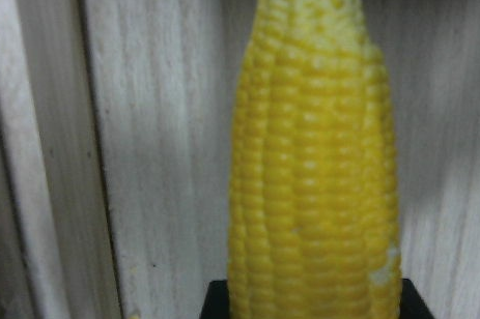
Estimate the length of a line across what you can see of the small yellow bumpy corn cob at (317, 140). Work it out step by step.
Actual span ≈ 4.4 cm
Edge pixels: (233, 142), (393, 140)
Span in pixels = √((393 − 233)² + (142 − 140)²) = 160 px
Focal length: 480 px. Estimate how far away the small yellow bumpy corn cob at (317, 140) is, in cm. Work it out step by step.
Depth = focal length × actual span ÷ span in pixels = 480 × 4.4 ÷ 160 = 13.2 cm
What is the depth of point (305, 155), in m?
0.123
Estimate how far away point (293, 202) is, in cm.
12.5
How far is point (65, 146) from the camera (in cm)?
19.0
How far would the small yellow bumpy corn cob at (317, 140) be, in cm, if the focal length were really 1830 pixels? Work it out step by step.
Depth = focal length × actual span ÷ span in pixels = 1830 × 4.4 ÷ 160 = 50.3 cm
